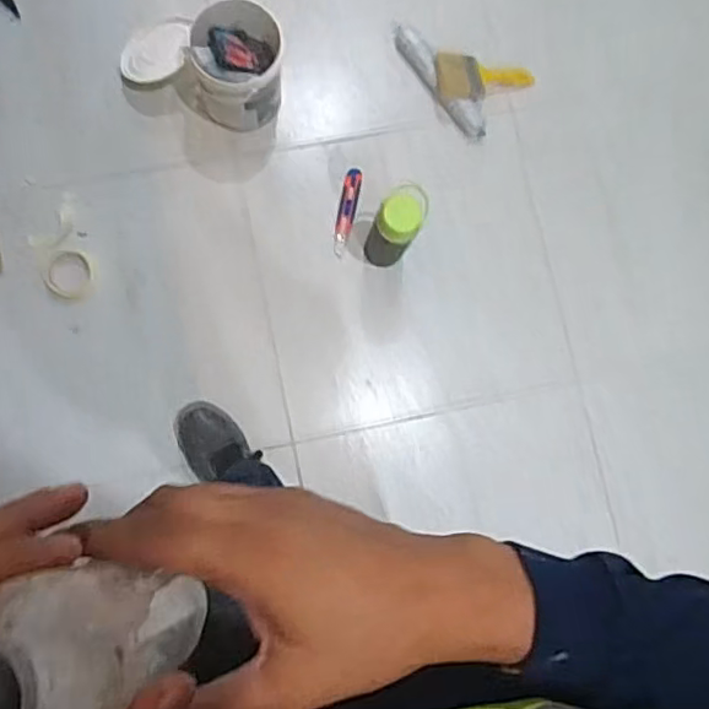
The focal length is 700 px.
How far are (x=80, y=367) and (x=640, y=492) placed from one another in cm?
116.1

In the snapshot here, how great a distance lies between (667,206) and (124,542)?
62.58 inches

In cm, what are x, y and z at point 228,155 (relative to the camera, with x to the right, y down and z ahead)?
(-26.2, -41.6, 143.0)

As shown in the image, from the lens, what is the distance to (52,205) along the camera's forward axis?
4.621 ft

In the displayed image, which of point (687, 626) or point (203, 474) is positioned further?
point (203, 474)

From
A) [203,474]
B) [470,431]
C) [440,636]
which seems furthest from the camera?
[470,431]

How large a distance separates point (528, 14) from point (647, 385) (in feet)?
2.797

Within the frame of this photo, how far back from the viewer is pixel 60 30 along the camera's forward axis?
4.731ft

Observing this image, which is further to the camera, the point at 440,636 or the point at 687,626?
the point at 687,626

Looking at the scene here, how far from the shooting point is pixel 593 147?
5.077 ft

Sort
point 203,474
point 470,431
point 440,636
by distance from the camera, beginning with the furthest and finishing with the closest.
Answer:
point 470,431 → point 203,474 → point 440,636

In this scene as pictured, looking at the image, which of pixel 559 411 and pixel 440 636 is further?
pixel 559 411

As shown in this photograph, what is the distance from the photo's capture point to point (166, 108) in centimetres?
143.5

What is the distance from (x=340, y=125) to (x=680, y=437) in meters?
0.971

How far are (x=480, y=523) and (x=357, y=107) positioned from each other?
2.939 ft

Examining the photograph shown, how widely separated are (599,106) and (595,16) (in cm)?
20.6

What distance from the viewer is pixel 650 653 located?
0.317 metres

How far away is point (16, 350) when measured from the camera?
4.394 ft

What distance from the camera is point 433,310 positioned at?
4.770 ft

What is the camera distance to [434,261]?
1.458 m

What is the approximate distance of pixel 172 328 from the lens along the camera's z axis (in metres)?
1.390

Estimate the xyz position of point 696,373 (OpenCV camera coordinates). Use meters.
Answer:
(0.731, 0.040, 1.522)

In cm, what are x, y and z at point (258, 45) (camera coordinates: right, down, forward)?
(-18.3, -58.5, 129.9)
